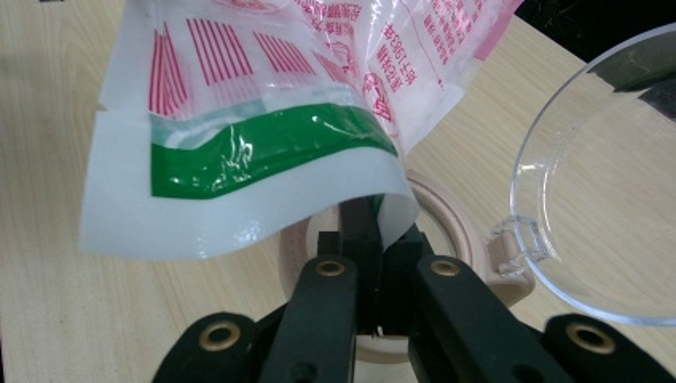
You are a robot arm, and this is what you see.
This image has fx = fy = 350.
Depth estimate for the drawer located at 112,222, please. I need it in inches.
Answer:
not visible
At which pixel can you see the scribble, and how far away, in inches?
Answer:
not found
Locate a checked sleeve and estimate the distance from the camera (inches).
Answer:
checked sleeve not found
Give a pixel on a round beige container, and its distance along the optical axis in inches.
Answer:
458,232, 5.5 inches
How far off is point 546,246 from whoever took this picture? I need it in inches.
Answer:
about 4.8 inches
